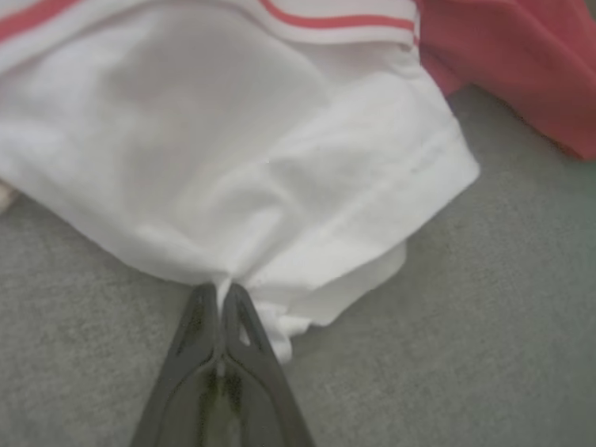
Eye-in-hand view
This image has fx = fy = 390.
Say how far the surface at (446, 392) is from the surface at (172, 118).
11.6 cm

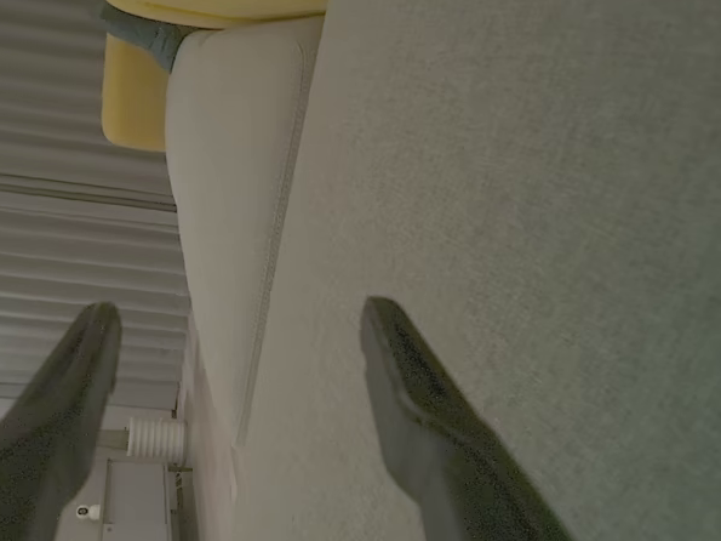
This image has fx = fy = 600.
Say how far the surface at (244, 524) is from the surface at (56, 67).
362.0 cm

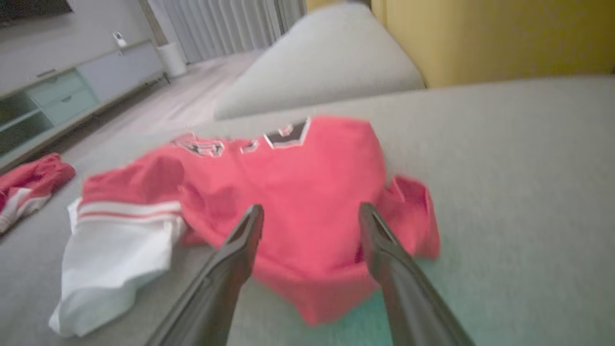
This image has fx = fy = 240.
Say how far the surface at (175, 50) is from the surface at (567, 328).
382.7 cm

